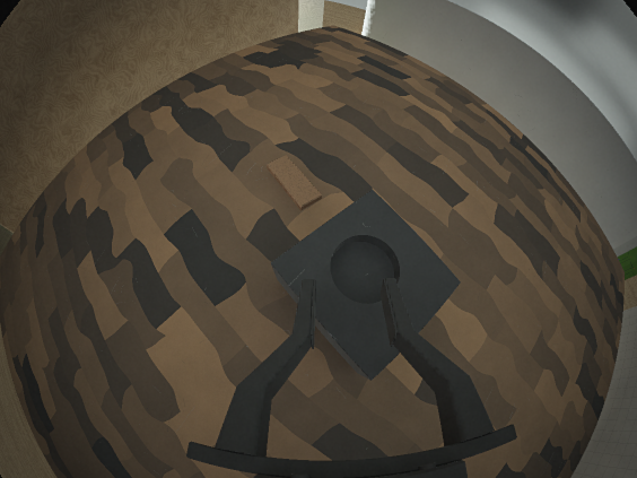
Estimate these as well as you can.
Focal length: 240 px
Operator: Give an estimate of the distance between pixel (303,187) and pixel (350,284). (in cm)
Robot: 9
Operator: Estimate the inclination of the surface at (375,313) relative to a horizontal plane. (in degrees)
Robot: 0
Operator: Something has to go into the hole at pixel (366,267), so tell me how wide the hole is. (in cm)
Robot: 4
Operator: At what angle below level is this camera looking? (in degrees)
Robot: 66
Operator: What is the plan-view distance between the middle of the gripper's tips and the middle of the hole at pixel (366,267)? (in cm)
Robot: 2
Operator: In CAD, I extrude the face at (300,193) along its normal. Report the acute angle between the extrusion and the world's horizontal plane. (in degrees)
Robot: 89
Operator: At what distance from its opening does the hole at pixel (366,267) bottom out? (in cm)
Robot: 1
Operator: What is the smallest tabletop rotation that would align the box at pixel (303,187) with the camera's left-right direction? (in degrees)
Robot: 54
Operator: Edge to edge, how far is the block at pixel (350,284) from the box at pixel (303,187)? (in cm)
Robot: 3
